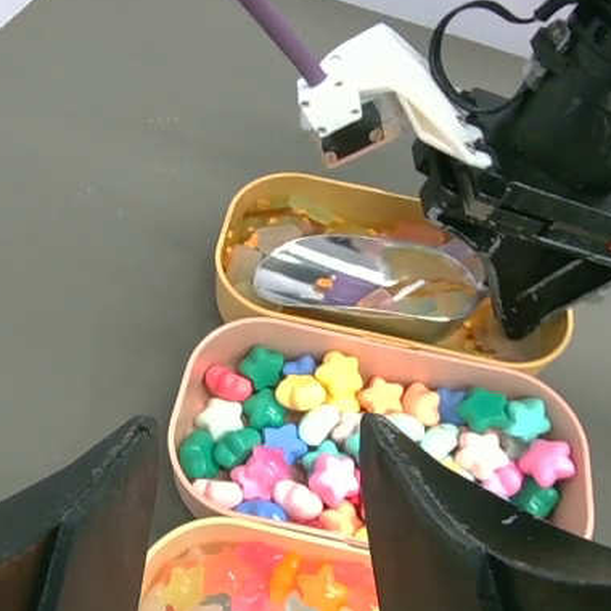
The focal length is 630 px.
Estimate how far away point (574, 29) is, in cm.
22.2
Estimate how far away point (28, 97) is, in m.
0.446
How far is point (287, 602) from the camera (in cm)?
26.1
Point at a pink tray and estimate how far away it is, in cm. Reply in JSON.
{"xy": [396, 364], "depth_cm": 31.6}
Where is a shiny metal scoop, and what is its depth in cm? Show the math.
Location: (410, 291)
Endpoints: (253, 280), (482, 294)
Apparent size = √((482 - 253)² + (294 - 280)²) = 229 px
Actual size ≈ 12.4 cm
Depth = focal length · actual size / apparent size = 630 · 12.4 / 229 = 34.1 cm
